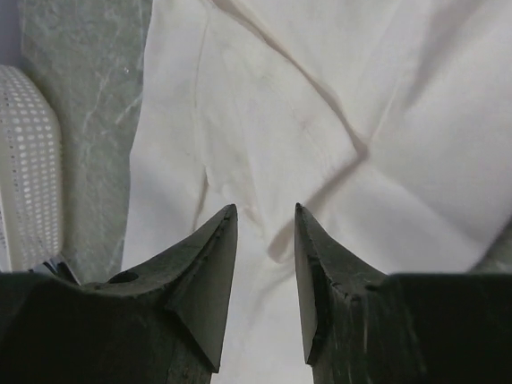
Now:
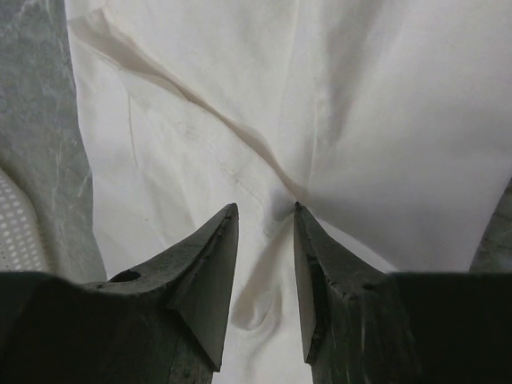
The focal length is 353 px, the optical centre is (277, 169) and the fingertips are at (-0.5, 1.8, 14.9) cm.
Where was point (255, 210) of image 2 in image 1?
[314, 156]
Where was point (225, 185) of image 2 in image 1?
[290, 130]
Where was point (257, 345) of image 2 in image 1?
[275, 281]
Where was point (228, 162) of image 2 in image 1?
[300, 110]
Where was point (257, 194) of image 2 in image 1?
[320, 143]
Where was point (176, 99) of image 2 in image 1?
[261, 45]
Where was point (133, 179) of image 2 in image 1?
[187, 115]
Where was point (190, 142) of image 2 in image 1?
[262, 87]
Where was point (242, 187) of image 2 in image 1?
[307, 134]
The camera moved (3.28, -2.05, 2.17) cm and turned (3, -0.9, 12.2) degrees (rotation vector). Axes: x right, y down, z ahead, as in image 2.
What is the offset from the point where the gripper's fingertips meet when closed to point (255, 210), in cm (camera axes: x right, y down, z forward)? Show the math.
Match in image 1: (314, 156)
Lens distortion: small
Without the rotation = (314, 156) rotated by (-3, 0.9, -12.2) degrees = (318, 166)
Parallax in x = 318 − 255 = 63 px
Pixels from centre = 318 − 277 = 41 px
Depth = (focal length × move right − pixels from centre × move ahead) ÷ parallax = (353 × 3.28 − 41 × 2.17) ÷ 63 = (1157.84 − 88.97) ÷ 63 = 1068.87 ÷ 63 = 17.0 cm
Right of the camera = (x − centre x) × depth ÷ focal length = (255 − 277) × 17.0 ÷ 353 = -1.1 cm
Down from the camera = (y − centre y) × depth ÷ focal length = (210 − 169) × 17.0 ÷ 353 = 2.0 cm
Offset = (right, down, depth) − fingertips = (-1.1, 2.0, 17.0) − (-0.5, 1.8, 14.9) = (-0.6, 0.2, 2.1) cm
Would closing now pinch that exact spot? maybe
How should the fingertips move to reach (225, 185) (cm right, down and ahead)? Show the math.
Match in image 1: (290, 130)
Lens distortion: small
Without the rotation = (290, 130) rotated by (-3, 0.9, -12.2) degrees = (289, 146)
Parallax in x = 289 − 225 = 64 px
Pixels from centre = 289 − 277 = 12 px
Depth = (focal length × move right − pixels from centre × move ahead) ÷ parallax = (353 × 3.28 − 12 × 2.17) ÷ 64 = (1157.84 − 26.04) ÷ 64 = 1131.8 ÷ 64 = 17.7 cm
Right of the camera = (x − centre x) × depth ÷ focal length = (225 − 277) × 17.7 ÷ 353 = -2.6 cm
Down from the camera = (y − centre y) × depth ÷ focal length = (185 − 169) × 17.7 ÷ 353 = 0.8 cm
Offset = (right, down, depth) − fingertips = (-2.6, 0.8, 17.7) − (-0.5, 1.8, 14.9) = (-2.1, -1.0, 2.8) cm
Would closing now pinch that exact spot? no
